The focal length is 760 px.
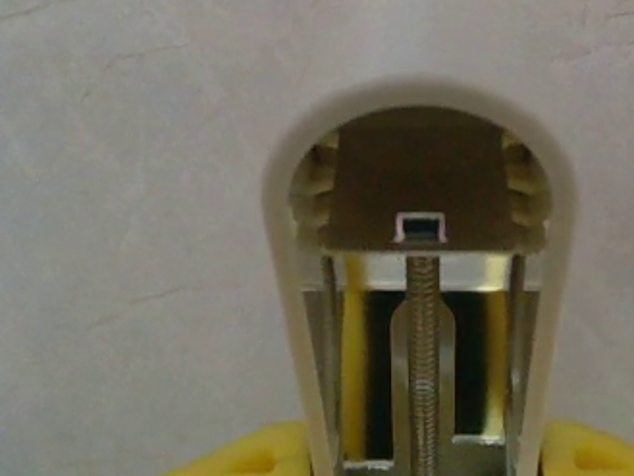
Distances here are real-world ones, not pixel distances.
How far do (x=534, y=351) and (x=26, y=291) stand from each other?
0.09 meters

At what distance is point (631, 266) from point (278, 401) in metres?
0.06

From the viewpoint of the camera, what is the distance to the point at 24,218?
0.437 ft

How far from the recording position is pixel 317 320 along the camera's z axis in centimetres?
6.8

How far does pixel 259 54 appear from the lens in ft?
0.42

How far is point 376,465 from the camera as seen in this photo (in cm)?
8.5

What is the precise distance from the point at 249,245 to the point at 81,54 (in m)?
0.05

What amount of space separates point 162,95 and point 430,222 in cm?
8.0

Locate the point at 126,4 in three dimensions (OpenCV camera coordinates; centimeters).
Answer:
(-3.3, -4.1, 13.4)

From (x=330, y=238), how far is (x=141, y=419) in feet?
0.24

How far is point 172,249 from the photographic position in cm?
12.7

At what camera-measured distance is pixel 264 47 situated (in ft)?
0.42

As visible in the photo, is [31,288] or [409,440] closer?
[409,440]

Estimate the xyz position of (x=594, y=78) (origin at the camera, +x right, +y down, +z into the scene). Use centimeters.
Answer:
(4.4, -2.5, 11.5)

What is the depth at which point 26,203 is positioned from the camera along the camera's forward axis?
13.3 centimetres

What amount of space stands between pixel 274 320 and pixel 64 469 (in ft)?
0.13

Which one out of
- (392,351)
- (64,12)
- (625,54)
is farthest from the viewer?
(64,12)

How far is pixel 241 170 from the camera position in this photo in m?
0.13

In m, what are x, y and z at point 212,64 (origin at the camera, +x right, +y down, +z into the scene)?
(-0.017, -0.030, 0.129)

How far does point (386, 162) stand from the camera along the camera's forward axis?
0.06 meters

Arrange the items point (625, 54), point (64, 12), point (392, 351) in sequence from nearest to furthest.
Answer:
point (392, 351) < point (625, 54) < point (64, 12)

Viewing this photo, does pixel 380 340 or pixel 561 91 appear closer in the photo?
pixel 380 340
